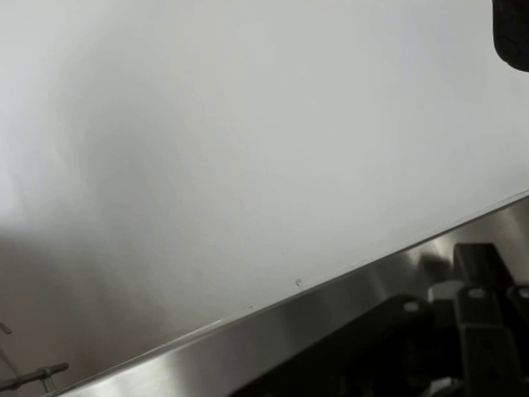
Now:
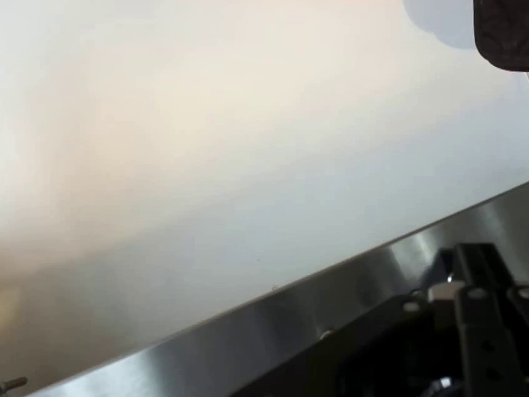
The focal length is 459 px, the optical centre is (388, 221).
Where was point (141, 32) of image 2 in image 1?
[172, 36]
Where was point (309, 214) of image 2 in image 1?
[331, 210]
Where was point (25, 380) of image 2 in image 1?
[67, 365]
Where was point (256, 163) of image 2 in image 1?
[281, 161]
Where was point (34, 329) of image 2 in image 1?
[74, 318]
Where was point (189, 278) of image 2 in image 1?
[218, 271]
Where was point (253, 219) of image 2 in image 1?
[278, 215]
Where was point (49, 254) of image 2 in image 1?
[87, 247]
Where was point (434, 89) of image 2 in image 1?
[453, 89]
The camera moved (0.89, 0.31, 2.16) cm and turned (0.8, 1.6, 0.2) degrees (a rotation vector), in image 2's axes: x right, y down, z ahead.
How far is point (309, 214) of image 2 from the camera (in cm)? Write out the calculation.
Match in image 1: (331, 210)
Lens distortion: small
With the camera's turn undone = (331, 210) rotated by (-0.8, -1.6, -0.2) degrees = (318, 217)
Disparity in x = 318 - 309 = 9 px, too small to triangulate
Depth by eye ~ 61.7 cm
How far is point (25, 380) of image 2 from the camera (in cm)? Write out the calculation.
Match in image 1: (67, 365)
Lens distortion: small
With the camera's turn undone = (67, 365) rotated by (-0.8, -1.6, -0.2) degrees = (47, 376)
Disparity in x = 47 - 25 = 22 px
Pixels from centre = 47 - 388 = -341 px
Depth = (focal length * move right - pixels from centre * move ahead) / disparity = (459 * 0.89 - (-341) * 2.16) / 22 = (408.51 - (-736.56)) / 22 = 1145.07 / 22 = 52.0 cm
